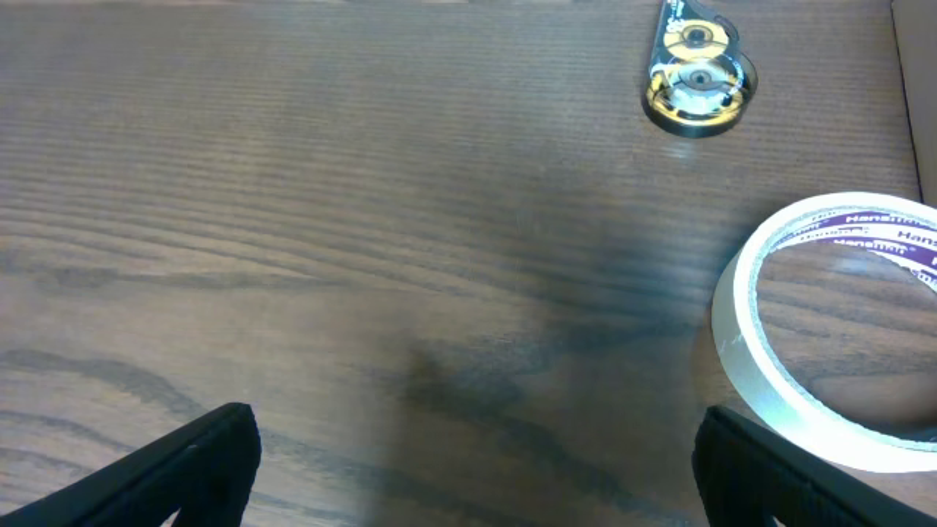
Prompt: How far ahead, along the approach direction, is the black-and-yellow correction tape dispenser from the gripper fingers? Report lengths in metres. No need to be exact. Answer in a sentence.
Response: The along-axis distance from the fingertips to the black-and-yellow correction tape dispenser works out to 0.16m.

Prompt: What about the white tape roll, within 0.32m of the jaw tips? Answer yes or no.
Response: Yes.

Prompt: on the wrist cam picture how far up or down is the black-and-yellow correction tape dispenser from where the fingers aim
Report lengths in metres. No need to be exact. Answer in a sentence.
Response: The gripper's vertical error to the black-and-yellow correction tape dispenser, expressed in its own frame, is 0.06m up.

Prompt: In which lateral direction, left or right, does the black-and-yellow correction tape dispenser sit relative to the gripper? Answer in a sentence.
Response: With the gripper as reference, the black-and-yellow correction tape dispenser sits to the right.

